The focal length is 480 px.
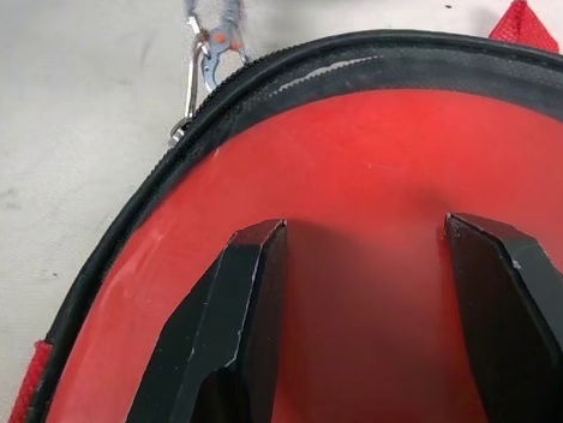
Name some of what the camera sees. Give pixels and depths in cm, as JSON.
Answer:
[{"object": "silver clip", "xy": [210, 39], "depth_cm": 13.7}, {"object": "case", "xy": [388, 171], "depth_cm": 10.7}]

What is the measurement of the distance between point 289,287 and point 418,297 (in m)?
0.026

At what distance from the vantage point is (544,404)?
0.063 m

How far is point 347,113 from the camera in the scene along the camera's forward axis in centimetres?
11.3

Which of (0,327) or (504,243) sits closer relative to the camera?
(504,243)

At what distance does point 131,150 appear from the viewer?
136mm

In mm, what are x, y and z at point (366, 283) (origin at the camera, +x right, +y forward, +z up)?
(18, 99, -15)

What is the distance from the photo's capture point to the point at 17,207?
0.443 ft

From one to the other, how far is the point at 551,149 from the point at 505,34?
1.92 inches

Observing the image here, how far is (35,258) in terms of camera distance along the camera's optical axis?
5.05 inches

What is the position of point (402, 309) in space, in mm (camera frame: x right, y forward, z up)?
(25, 96, -20)

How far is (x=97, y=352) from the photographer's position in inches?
3.76

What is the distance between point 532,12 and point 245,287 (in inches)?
5.02

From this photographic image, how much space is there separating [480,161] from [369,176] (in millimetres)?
26

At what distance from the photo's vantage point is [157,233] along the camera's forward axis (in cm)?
10.4

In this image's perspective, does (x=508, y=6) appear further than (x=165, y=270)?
Yes

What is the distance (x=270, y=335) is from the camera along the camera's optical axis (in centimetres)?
7.7

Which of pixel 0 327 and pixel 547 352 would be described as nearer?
pixel 547 352
